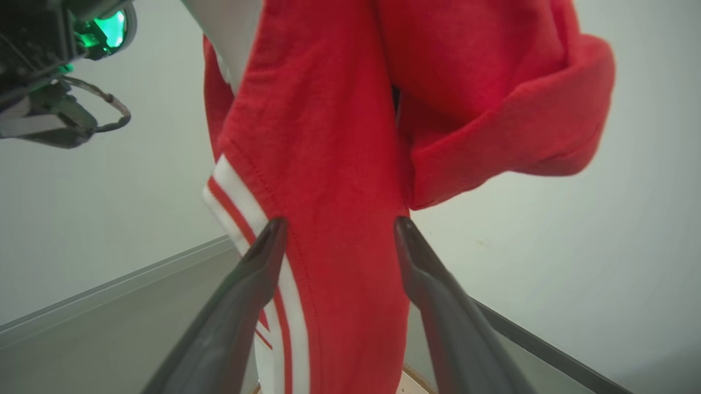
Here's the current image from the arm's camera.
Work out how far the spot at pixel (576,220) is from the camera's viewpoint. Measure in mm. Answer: 443
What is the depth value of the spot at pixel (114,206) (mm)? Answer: 628
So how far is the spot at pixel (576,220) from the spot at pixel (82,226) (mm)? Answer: 1010
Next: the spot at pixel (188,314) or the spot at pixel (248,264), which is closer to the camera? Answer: spot at pixel (248,264)
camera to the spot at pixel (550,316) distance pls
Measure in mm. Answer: 530
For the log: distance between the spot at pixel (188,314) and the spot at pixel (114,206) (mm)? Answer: 327
